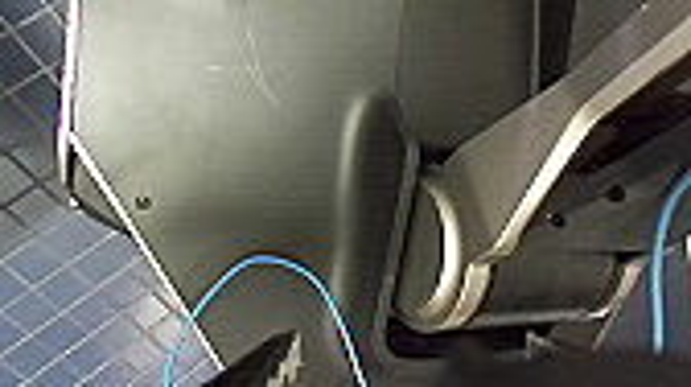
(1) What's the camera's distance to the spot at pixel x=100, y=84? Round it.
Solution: roughly 0.23 meters
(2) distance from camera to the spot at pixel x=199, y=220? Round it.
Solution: roughly 0.26 meters
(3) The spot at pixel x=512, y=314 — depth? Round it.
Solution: roughly 0.26 meters
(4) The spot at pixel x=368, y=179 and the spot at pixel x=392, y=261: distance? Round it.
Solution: roughly 0.07 meters
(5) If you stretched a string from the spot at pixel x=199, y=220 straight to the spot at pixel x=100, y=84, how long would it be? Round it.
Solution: roughly 0.10 meters
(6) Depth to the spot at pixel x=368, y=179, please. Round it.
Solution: roughly 0.29 meters
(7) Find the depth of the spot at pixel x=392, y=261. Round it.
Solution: roughly 0.28 meters
